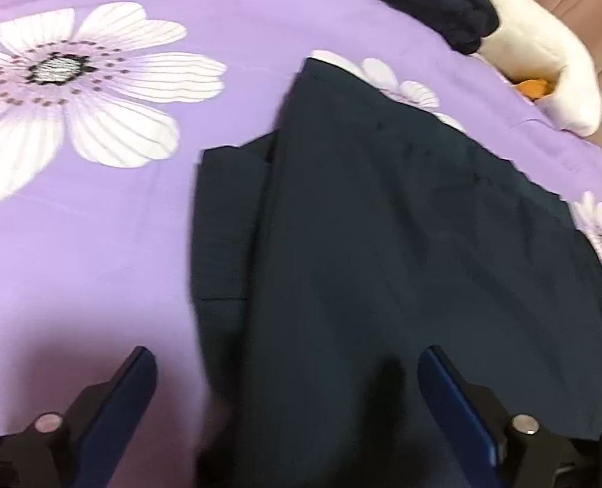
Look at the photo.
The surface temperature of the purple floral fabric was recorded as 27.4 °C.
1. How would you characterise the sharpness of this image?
The image is somewhat soft, with little fine detail visible.
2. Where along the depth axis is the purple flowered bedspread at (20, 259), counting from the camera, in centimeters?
12.4
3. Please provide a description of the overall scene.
A dark, folded piece of fabric that appears to be a garment lies on a purple surface patterned with large white flowers. Two dark gripper fingers are visible at the lower edge, while another dark item and a white, plush-looking object with an orange part appear at the upper right.
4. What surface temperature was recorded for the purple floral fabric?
27.4 °C
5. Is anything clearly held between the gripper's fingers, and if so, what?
Nothing is clearly held.
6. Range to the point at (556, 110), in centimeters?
58.5
